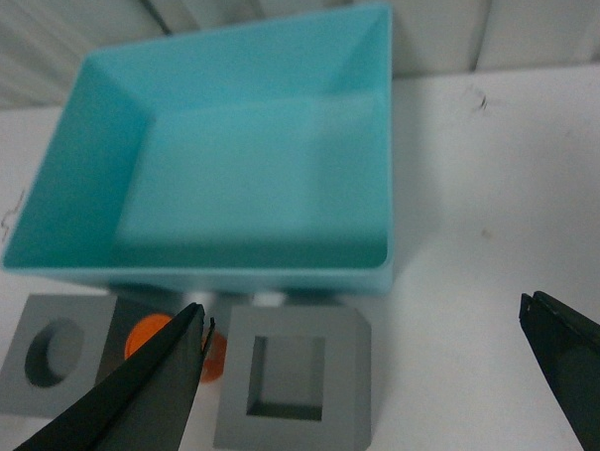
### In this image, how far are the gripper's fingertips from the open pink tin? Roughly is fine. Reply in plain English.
I'd need a view that shows the open pink tin, and this one doesn't.

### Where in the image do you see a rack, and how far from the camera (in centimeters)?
I can't find the rack in this picture.

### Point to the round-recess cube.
(58, 351)

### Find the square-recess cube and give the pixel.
(291, 376)

